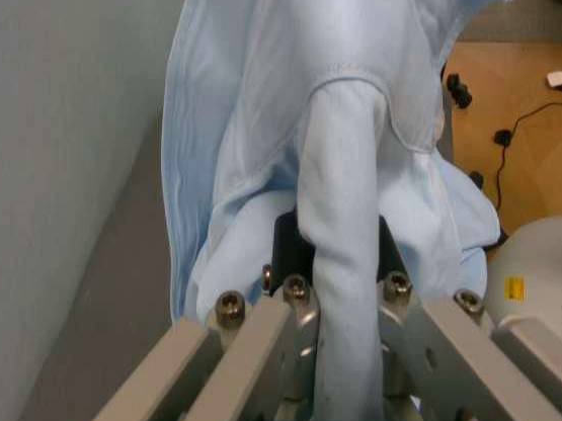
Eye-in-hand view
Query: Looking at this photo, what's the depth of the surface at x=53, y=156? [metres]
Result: 0.50 m
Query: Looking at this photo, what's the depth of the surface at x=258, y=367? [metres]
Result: 0.07 m
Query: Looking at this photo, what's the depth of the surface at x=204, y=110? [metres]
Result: 0.17 m
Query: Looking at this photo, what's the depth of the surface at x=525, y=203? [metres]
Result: 0.95 m
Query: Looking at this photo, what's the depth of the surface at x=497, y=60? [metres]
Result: 1.27 m
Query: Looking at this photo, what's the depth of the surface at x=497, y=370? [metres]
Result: 0.06 m
